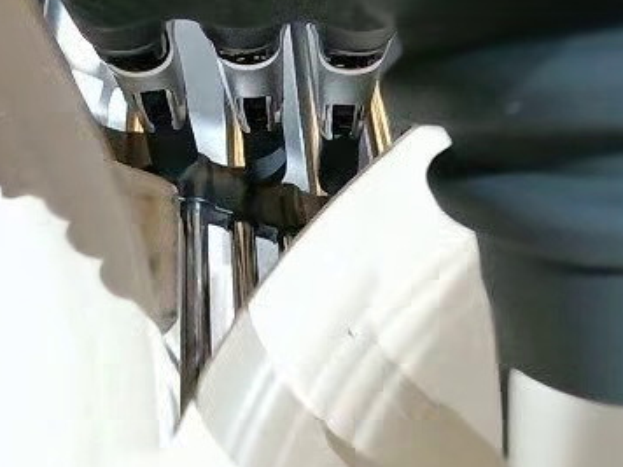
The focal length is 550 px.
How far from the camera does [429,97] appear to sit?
0.05 metres

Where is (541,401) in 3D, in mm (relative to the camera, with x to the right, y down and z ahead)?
(24, 18, 57)

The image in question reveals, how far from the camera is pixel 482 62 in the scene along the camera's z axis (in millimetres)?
46

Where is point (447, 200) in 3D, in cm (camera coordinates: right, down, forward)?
(1.3, -0.3, 5.4)

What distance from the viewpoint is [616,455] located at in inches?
2.17

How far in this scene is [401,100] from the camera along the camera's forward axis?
54 millimetres

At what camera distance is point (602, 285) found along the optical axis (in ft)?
0.16

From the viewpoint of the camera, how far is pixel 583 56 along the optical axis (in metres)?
0.04

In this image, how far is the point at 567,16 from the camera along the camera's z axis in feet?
0.14

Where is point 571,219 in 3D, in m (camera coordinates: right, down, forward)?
(0.021, -0.001, 0.046)

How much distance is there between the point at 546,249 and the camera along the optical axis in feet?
0.16

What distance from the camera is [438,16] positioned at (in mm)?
46
